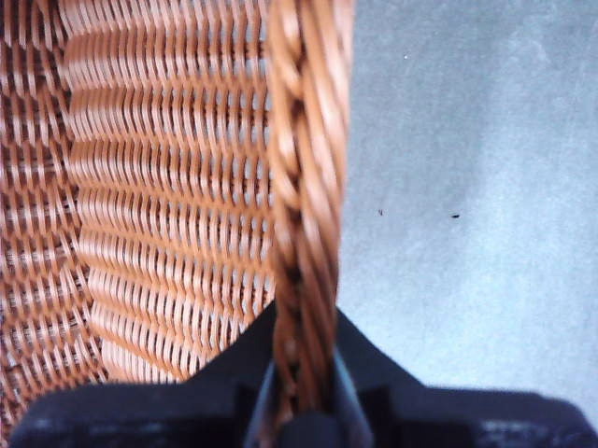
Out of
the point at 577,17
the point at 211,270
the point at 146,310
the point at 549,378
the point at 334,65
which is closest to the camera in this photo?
the point at 334,65

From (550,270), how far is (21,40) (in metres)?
0.355

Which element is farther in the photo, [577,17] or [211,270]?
[577,17]

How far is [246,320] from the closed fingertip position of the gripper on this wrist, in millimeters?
56

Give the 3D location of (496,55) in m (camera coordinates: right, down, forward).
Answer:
(0.133, -0.117, 0.296)

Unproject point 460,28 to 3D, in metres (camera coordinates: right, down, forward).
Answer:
(0.108, -0.137, 0.297)

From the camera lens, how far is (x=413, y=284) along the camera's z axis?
0.316m

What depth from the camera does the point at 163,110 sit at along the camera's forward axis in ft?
0.627

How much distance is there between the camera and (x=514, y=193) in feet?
0.991

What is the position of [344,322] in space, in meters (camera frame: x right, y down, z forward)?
(0.010, 0.026, 0.109)

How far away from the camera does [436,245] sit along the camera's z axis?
1.022 feet

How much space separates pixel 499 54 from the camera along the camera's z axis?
0.969ft

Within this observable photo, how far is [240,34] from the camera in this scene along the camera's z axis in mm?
168

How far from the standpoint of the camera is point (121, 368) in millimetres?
228

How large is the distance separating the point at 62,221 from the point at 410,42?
10.01 inches

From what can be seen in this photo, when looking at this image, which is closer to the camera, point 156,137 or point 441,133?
point 156,137

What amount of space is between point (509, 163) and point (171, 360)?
0.255m

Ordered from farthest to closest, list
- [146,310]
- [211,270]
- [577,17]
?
[577,17] > [146,310] > [211,270]

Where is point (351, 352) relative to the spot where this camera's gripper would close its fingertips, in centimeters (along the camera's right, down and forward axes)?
(1.0, 0.3, -4.1)

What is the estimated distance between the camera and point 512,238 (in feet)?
1.000

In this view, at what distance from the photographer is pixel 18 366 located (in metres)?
0.229

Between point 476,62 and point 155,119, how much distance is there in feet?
0.739

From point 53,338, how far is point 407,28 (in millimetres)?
301

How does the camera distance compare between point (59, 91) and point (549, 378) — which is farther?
point (549, 378)

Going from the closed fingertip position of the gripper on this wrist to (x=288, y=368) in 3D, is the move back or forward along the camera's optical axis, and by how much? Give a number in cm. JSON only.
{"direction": "back", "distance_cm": 4.1}

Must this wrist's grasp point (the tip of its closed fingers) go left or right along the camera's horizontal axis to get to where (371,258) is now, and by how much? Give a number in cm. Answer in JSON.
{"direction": "right", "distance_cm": 4.9}

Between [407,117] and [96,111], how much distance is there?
0.203 meters
